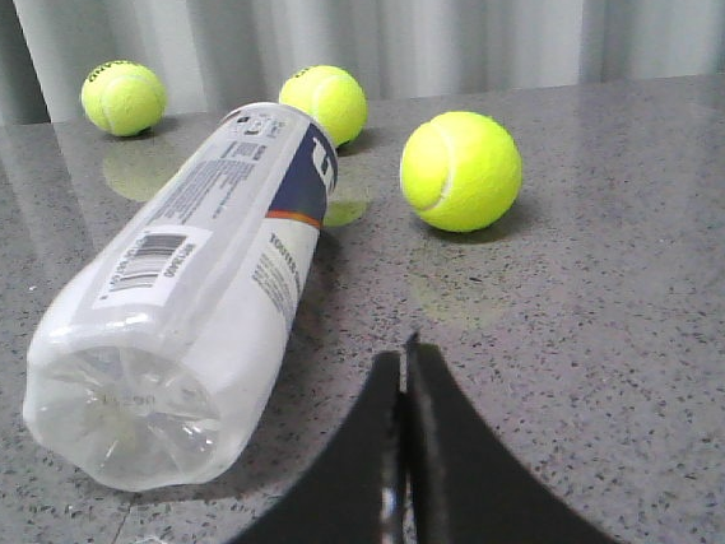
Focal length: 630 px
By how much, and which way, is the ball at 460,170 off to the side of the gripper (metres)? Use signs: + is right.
+0.028
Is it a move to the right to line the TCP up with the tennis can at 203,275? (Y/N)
N
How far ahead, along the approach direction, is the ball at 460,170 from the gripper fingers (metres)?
0.211
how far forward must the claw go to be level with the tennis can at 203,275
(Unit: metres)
0.080
